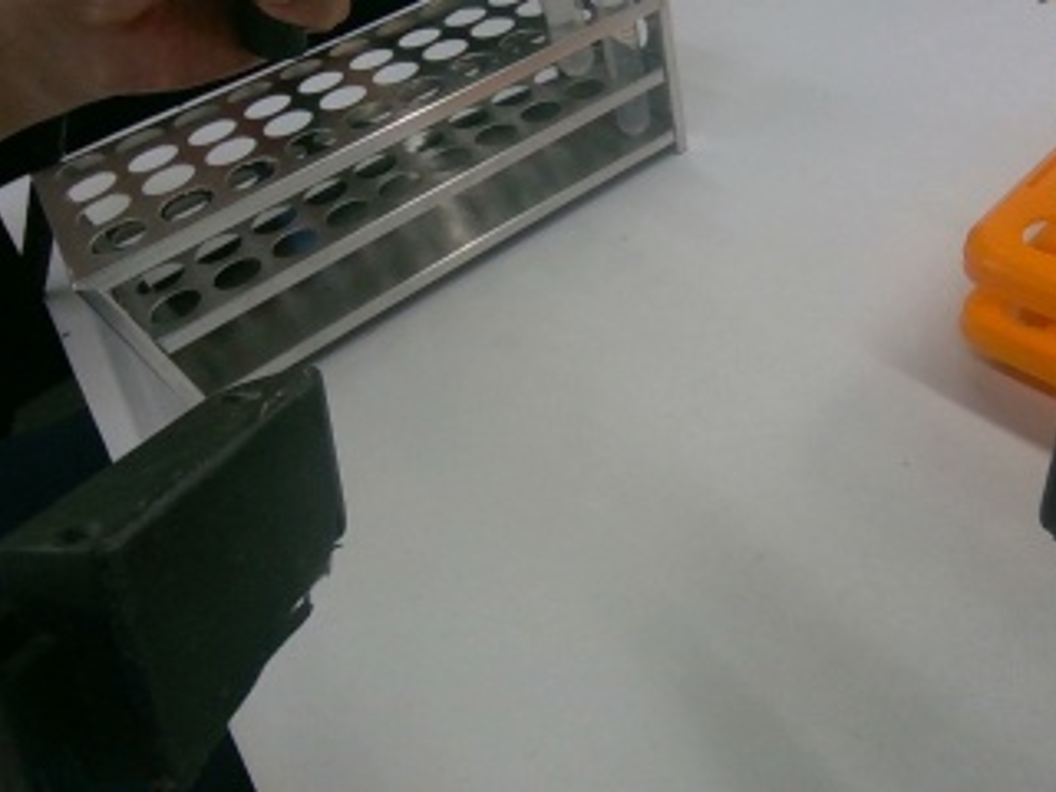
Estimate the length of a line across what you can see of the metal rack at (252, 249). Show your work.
True size ≈ 23.9 cm
Opposite edges: (91, 301), (670, 42)
Size in pixels = √((670 − 91)² + (301 − 42)²) = 634 px
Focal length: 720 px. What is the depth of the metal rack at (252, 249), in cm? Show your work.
Distance from the camera = focal length × true size / size in pixels = 720 × 23.9 / 634 = 27.1 cm
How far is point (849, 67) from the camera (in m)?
0.379
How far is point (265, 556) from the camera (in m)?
0.072
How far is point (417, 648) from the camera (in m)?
0.200
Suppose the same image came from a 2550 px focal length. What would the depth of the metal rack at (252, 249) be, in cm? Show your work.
Distance from the camera = focal length × true size / size in pixels = 2550 × 23.9 / 634 = 96.1 cm
